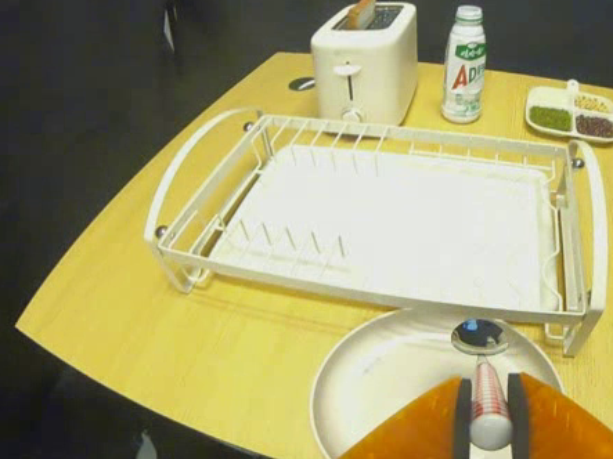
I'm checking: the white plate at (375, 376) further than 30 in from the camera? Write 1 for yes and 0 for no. 0
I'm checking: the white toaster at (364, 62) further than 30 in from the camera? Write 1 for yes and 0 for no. 0
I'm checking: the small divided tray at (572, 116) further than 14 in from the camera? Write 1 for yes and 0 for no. 1
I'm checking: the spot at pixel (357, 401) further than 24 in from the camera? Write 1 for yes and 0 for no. 0
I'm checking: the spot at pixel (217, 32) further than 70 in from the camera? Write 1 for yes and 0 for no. 0
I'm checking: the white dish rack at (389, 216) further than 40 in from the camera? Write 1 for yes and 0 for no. 0
